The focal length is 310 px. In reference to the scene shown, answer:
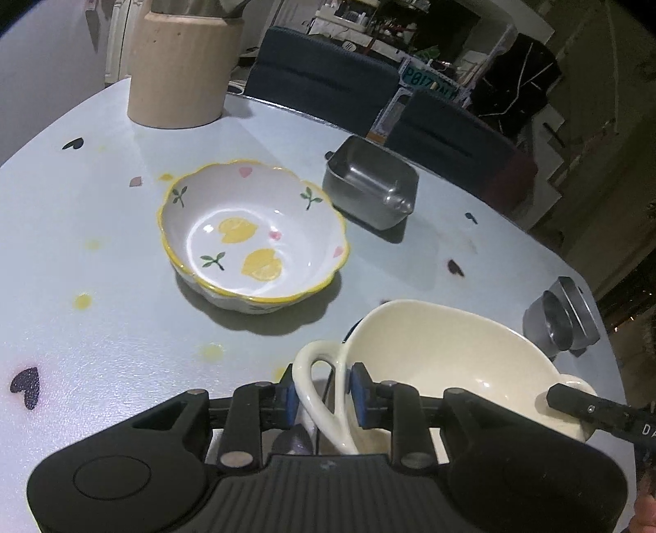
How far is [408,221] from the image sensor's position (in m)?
0.379

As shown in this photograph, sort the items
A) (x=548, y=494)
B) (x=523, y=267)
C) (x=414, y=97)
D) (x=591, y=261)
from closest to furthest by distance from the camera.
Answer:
(x=548, y=494) < (x=523, y=267) < (x=414, y=97) < (x=591, y=261)

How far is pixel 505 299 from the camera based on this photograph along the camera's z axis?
381 mm

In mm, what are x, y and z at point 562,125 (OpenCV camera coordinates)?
(1546, -1154, 1321)

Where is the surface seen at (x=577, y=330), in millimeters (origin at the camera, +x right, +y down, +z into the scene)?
(400, 49, 369)

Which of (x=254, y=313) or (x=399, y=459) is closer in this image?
(x=399, y=459)

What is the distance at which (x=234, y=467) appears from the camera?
5.8 centimetres

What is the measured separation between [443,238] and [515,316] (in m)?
0.150

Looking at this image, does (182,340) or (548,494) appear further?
(182,340)

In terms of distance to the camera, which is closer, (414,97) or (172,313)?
(172,313)

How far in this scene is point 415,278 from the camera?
32.1cm

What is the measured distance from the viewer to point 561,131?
135.5cm

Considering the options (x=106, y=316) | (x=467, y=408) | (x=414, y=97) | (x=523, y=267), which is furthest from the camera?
(x=414, y=97)

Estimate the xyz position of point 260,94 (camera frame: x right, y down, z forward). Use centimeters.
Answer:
(-19.0, -58.1, 70.7)

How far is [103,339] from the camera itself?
6.57 inches

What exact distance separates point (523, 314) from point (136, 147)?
1.827 ft

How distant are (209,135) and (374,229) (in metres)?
0.242

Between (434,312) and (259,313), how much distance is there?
0.401 feet

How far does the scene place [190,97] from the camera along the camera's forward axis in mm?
288

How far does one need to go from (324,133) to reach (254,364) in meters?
0.387

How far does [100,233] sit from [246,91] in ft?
2.409

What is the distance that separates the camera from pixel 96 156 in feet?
0.799

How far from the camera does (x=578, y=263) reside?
6.640 feet
